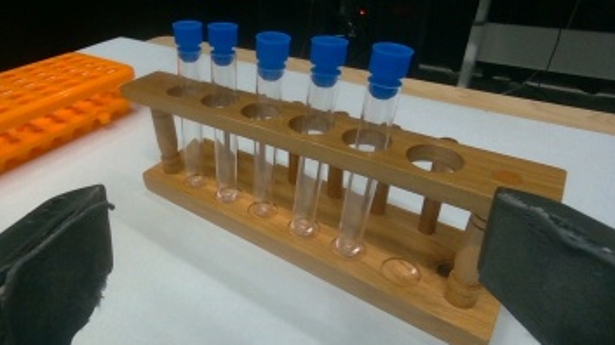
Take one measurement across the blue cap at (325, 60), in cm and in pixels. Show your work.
True size ≈ 1.5 cm
Opposite edges: (311, 59), (344, 63)
Apparent size = √((344 − 311)² + (63 − 59)²) = 33 px
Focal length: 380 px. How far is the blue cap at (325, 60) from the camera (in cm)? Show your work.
Depth = focal length × true size / apparent size = 380 × 1.5 / 33 = 17.3 cm
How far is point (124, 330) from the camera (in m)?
0.198
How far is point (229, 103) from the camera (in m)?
0.222
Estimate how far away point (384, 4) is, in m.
1.850
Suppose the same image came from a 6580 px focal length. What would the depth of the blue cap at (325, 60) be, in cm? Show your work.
Depth = focal length × true size / apparent size = 6580 × 1.5 / 33 = 299.1 cm
